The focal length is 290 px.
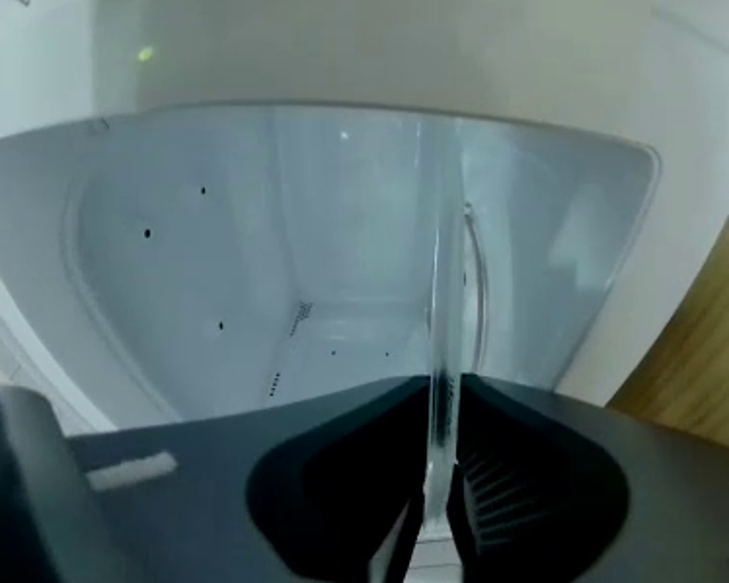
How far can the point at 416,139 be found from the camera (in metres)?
0.253

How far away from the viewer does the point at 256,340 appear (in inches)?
12.17

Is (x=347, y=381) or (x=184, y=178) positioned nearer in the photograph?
(x=184, y=178)

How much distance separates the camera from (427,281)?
35.3 centimetres

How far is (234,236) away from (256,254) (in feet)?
0.121

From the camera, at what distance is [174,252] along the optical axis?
7.92 inches

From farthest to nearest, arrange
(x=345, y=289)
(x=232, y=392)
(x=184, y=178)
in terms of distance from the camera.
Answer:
(x=345, y=289), (x=232, y=392), (x=184, y=178)

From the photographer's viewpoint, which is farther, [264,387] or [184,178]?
[264,387]

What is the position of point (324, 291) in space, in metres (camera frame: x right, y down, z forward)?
(-0.050, 0.000, 0.380)

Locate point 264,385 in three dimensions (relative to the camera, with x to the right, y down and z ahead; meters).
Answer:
(-0.104, 0.096, 0.312)

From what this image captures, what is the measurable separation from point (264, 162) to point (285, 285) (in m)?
0.142

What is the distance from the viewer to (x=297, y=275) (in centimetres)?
36.8

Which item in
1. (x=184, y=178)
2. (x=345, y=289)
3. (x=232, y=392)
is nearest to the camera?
(x=184, y=178)

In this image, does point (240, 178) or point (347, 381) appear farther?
point (347, 381)

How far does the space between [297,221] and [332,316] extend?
0.127 metres

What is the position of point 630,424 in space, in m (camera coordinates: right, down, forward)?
(0.067, 0.040, 0.057)

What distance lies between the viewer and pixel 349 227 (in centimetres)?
32.1

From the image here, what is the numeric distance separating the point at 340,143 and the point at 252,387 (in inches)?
9.84

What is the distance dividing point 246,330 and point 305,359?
0.081 m

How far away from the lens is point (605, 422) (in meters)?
0.060

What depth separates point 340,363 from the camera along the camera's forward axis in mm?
348

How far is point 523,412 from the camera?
7.2 cm

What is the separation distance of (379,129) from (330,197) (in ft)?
0.286
